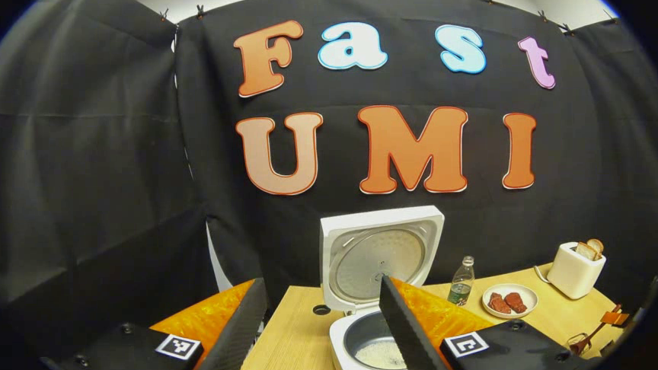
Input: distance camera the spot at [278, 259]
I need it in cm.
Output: 89.8
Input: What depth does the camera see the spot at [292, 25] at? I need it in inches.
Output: 26.2
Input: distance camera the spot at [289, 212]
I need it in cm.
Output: 82.0
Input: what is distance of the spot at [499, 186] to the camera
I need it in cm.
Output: 68.7
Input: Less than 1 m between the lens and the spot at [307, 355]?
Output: Yes.
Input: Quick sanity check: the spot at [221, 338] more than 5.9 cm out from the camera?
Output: Yes.
